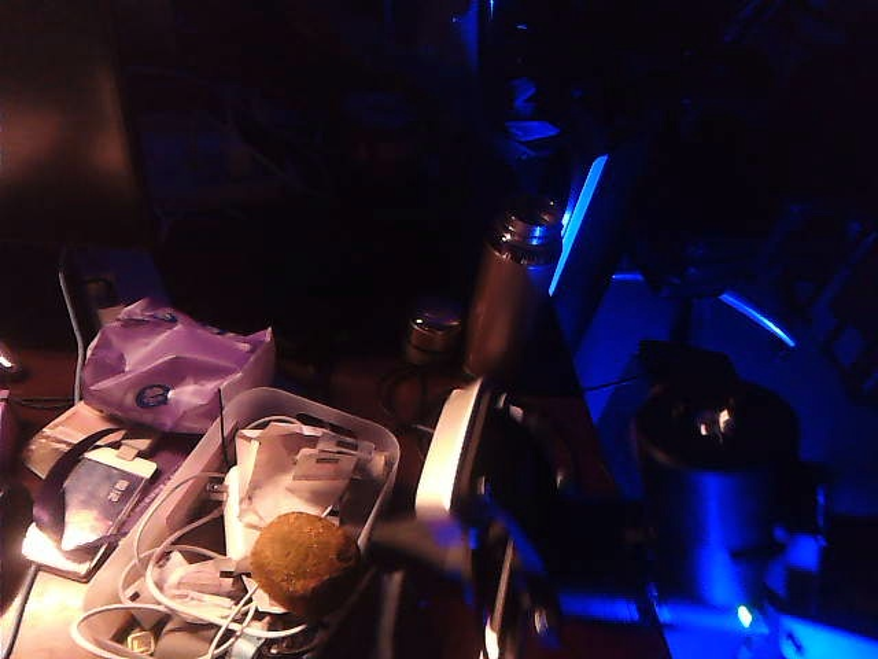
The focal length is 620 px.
Input: Forward distance along the approach axis, fingertips to the fuzzy olive-brown oval kiwi at (301,558)?
Output: 21.1 cm
Input: The fuzzy olive-brown oval kiwi at (301,558) sits on which side of the fingers, left or right?
Output: Left
